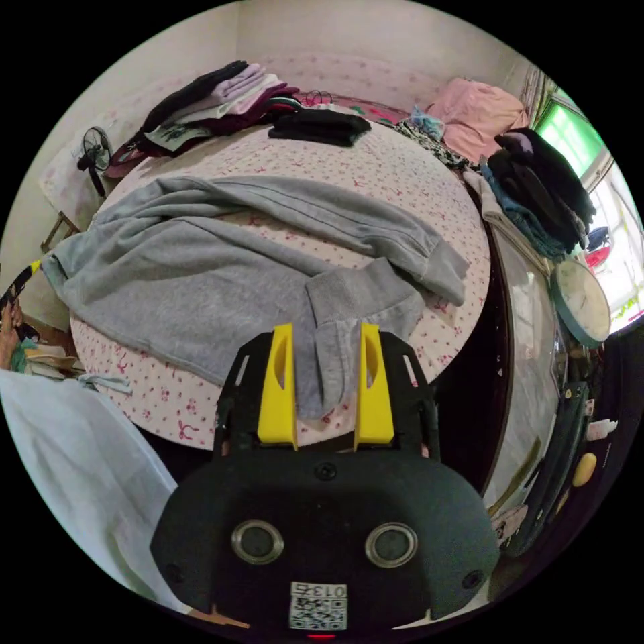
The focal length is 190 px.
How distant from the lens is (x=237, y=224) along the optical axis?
286 millimetres

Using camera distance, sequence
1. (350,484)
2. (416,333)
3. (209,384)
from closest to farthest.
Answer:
1. (350,484)
2. (209,384)
3. (416,333)

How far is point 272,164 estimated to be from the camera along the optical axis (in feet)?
1.15

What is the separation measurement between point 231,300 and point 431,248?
325mm

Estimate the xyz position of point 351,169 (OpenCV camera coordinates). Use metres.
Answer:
(0.070, -0.392, 0.370)

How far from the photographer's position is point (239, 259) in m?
0.25

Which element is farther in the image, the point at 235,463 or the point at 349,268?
the point at 349,268

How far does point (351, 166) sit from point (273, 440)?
55.7cm

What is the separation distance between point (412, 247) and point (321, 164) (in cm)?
33.2

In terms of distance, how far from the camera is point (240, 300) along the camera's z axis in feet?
0.79

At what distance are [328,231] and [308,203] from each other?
0.08m

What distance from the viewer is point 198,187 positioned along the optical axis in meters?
0.27

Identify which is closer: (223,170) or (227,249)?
(227,249)

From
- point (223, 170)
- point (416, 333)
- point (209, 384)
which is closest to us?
point (209, 384)

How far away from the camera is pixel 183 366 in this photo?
213mm

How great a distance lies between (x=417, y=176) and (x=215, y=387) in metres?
0.69

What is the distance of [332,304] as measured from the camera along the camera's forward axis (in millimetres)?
239

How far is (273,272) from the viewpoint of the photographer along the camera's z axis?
256 mm

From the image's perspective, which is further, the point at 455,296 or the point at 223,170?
the point at 223,170

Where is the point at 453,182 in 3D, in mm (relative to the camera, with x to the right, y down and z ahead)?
(458, -503, 441)

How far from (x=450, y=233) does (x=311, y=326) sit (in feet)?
1.27

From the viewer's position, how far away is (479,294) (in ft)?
0.98

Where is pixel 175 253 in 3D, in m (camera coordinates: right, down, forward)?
(-0.240, -0.117, 0.236)
